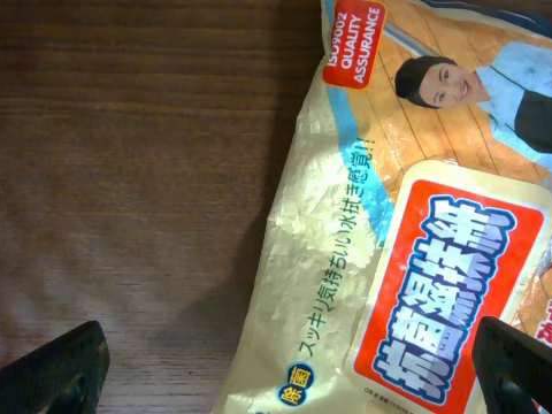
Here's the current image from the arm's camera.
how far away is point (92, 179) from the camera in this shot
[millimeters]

About 174 mm.

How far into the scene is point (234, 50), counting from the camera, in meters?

0.153 m, roughly.

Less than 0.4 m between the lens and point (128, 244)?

yes

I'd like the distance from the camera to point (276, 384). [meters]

I'd estimate 0.153 m.

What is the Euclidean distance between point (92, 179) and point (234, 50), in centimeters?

8.7 cm or so.

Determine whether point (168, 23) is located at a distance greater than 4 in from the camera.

yes

